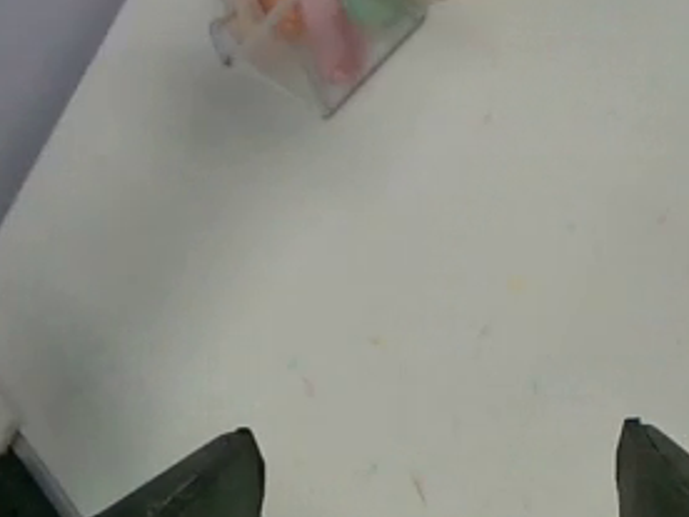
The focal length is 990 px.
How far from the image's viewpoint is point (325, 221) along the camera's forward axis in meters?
0.473

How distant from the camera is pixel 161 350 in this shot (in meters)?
0.529

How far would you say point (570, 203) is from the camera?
374mm

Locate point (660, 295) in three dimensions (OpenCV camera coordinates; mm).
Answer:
(109, 13, 331)

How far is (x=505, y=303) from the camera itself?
378 millimetres

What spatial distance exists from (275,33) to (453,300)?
15.0cm

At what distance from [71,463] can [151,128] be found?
204 millimetres

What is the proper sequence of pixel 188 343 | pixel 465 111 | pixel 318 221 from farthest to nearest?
pixel 188 343, pixel 318 221, pixel 465 111

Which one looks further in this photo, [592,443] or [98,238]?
[98,238]

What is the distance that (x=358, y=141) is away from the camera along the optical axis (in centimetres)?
47.9

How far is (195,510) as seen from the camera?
11.6 centimetres

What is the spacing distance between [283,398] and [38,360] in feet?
0.749

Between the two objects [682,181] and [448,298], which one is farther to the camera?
[448,298]

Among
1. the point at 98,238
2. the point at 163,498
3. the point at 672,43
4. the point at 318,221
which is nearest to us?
the point at 163,498

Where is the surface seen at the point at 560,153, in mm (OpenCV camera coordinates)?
(86, -41, 386)

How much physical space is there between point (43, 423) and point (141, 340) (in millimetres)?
89

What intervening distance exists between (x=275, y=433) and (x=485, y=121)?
165mm

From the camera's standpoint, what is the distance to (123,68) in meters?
0.677

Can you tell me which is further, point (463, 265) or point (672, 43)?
point (463, 265)

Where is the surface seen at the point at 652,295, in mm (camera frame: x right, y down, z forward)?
(107, 13, 332)

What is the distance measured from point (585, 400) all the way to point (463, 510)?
0.062 meters

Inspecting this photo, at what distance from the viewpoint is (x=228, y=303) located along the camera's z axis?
502 mm

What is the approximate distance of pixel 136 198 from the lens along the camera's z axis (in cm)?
60.5
